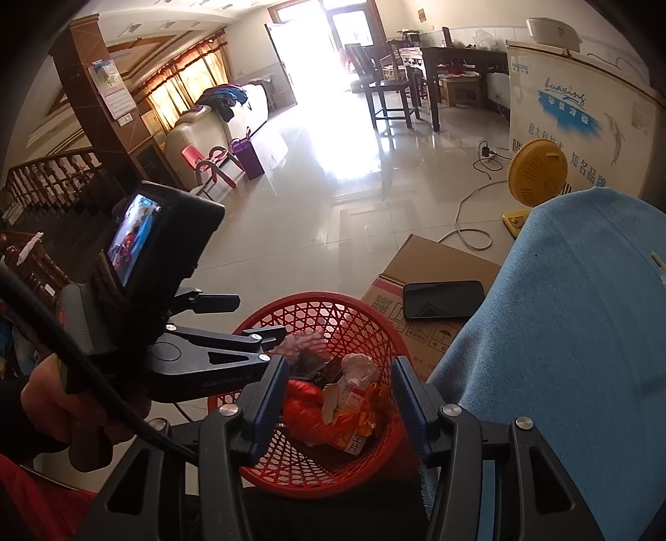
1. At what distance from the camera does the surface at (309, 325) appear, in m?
Close to 0.350m.
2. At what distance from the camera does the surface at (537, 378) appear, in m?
Close to 0.142m.
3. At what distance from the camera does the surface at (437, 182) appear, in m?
Close to 1.319m.
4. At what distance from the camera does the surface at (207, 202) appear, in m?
Close to 0.096m.
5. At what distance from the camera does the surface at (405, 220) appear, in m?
Close to 1.189m.
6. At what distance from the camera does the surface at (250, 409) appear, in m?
Close to 0.079m.
